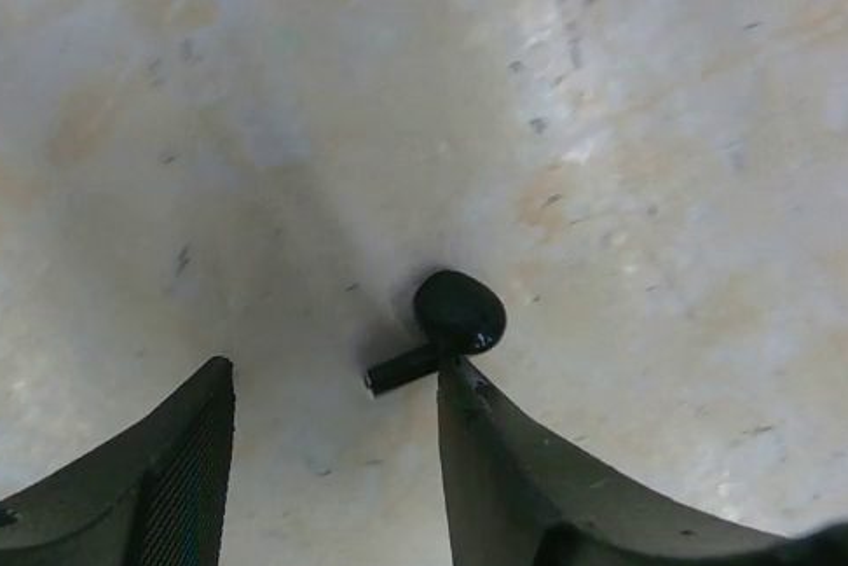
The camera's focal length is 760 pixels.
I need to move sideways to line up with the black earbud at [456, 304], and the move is 2.4 centimetres to the right.
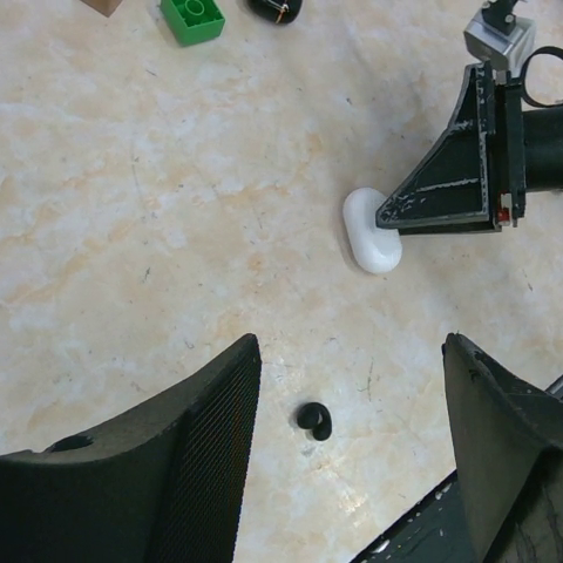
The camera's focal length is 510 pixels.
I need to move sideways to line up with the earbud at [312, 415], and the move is 2.7 centimetres to the left.
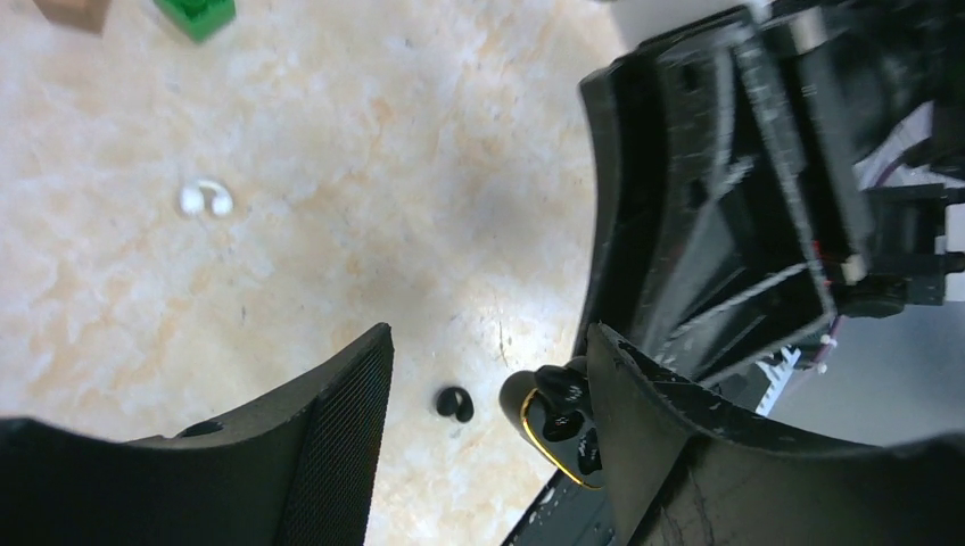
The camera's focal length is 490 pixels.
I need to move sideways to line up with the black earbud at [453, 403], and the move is 2.5 centimetres to the left.
